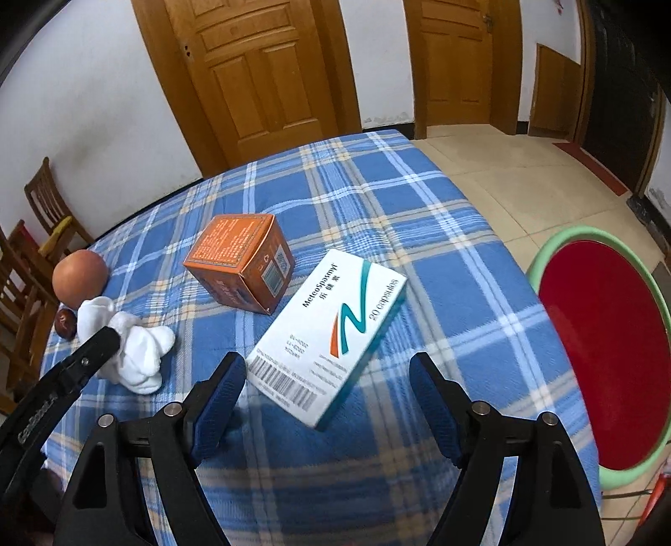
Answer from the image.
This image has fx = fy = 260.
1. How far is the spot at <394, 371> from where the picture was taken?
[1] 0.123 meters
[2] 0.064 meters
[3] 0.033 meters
[1] 0.123 meters
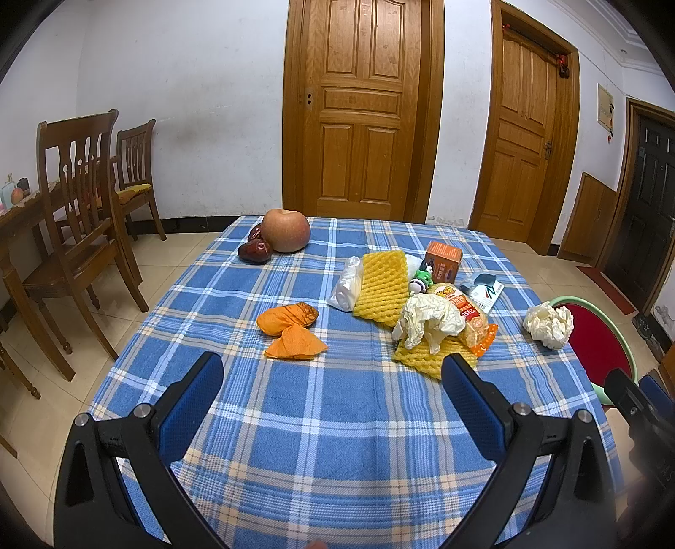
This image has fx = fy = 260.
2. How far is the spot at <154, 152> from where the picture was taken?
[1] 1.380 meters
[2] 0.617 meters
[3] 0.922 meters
[1] 1.380 meters
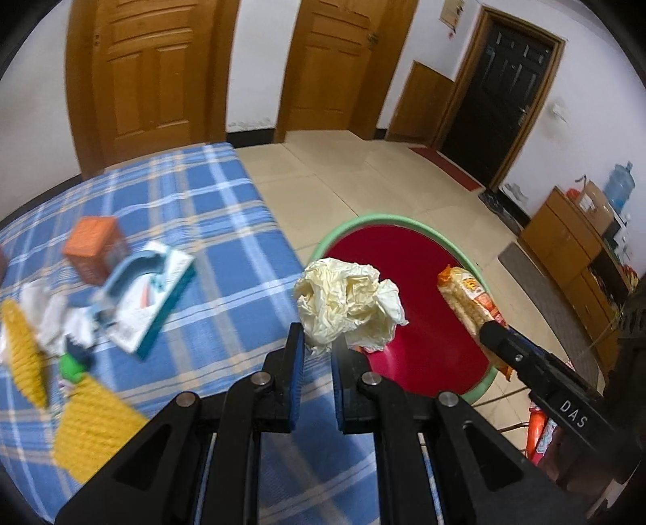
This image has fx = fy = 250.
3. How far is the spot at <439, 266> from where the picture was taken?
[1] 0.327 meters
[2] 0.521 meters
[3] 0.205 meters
[1] 0.327 meters
